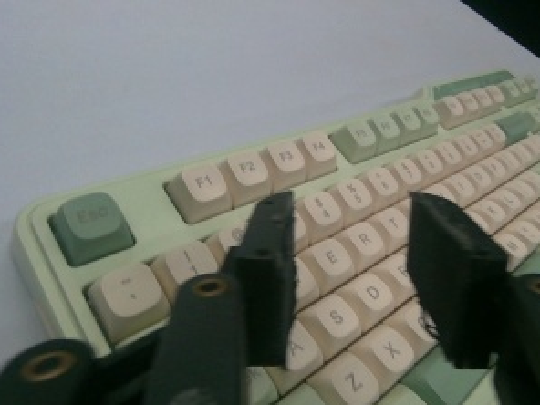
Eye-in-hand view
Please compute the straight-line distance between the green Esc key located at (92, 223) and the letter keys located at (354, 265). Use meters.
Answer:
0.090
narrower than 0.042 meters, the green Esc key? Answer yes or no.
Answer:
yes
What depth would a depth sensor at the camera report for the green Esc key (meters)?
Answer:
0.117
